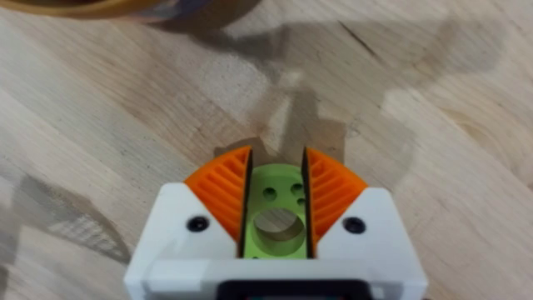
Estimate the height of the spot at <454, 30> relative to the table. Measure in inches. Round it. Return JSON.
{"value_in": 0}
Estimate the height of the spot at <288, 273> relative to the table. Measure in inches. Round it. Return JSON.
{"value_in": 5}
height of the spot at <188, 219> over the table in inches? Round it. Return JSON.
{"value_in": 4}
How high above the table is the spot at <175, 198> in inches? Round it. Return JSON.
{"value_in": 4}
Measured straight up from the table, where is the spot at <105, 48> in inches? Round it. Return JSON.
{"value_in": 0}
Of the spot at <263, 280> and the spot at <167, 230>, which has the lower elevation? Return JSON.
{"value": "spot at <167, 230>"}
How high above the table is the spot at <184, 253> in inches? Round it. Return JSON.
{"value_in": 5}
